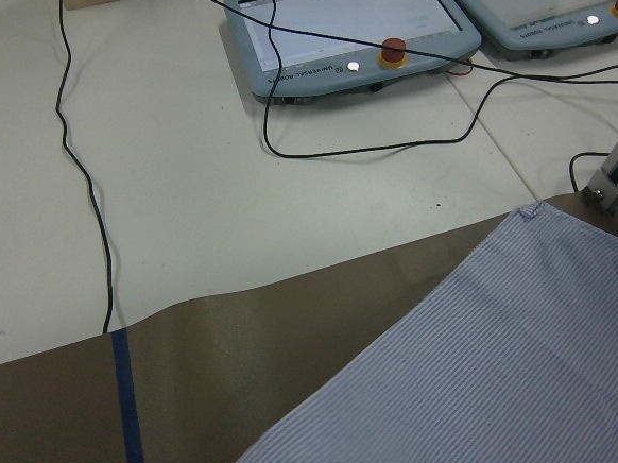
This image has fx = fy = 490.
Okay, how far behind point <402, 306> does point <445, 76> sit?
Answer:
Just about 11.5 inches.
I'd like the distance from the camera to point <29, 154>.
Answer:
The camera is 22.9 inches from point <29, 154>.
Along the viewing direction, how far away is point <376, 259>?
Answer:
Roughly 14.2 inches.
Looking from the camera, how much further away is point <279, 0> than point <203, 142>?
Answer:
3.9 inches behind.
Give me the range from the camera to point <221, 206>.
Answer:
The camera is 20.8 inches from point <221, 206>.
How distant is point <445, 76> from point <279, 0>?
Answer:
About 9.8 inches.
